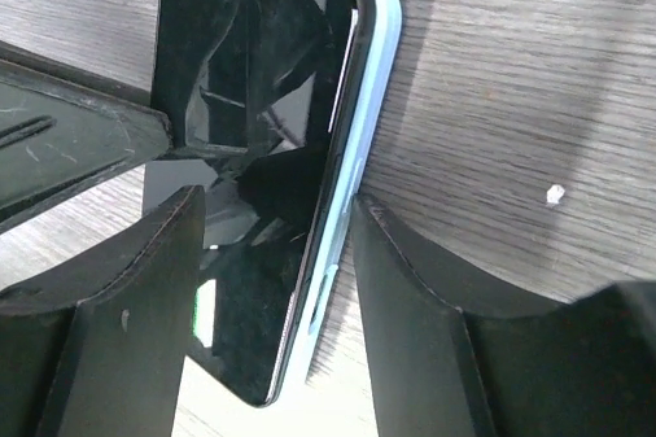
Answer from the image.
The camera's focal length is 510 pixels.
Does the TCP fall short of the phone seen at (244,95) after 9 mm along its heading? Reply YES or NO.
YES.

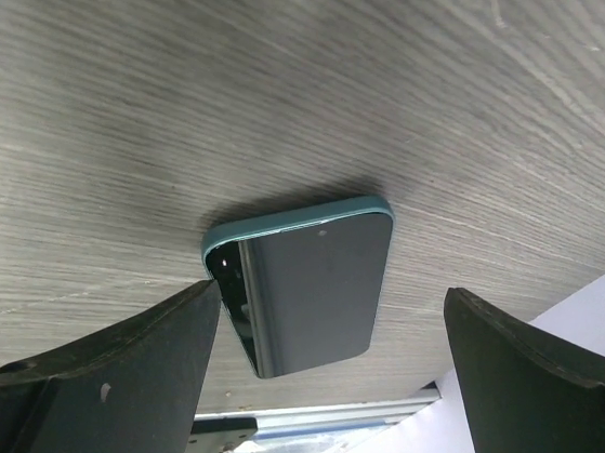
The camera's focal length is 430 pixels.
Does the TCP fall short of the metal rail seen at (314,423) after 60 mm along its heading? Reply YES or NO.
NO.

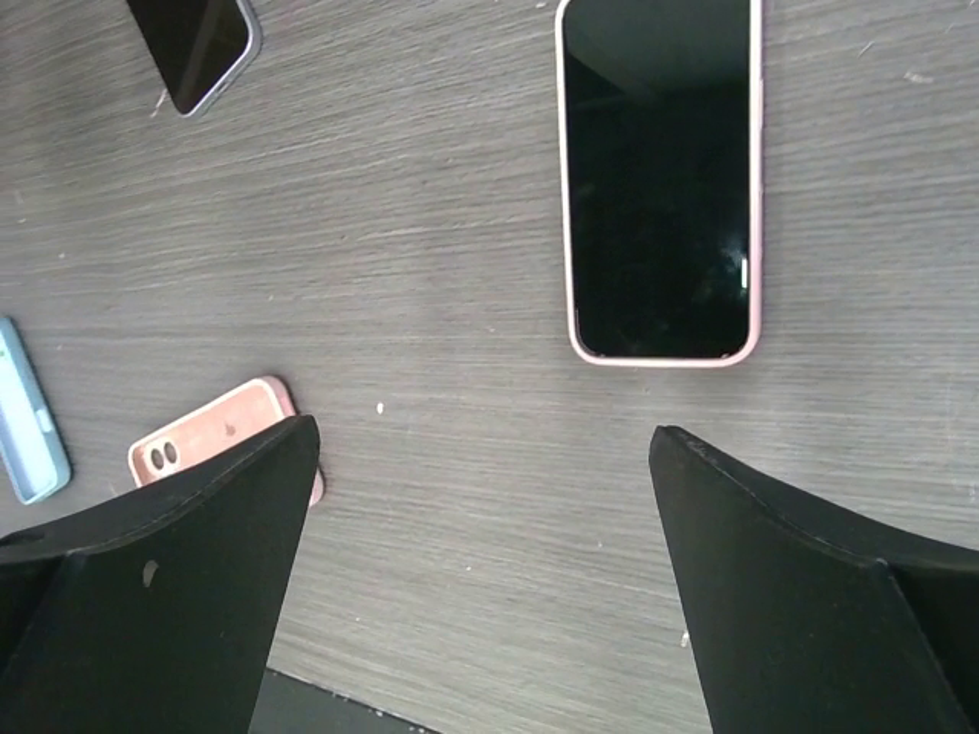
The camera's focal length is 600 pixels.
Does the TCP fall short of the dark phone seen at (193,45) after 700 mm along its heading? Reply YES or NO.
NO.

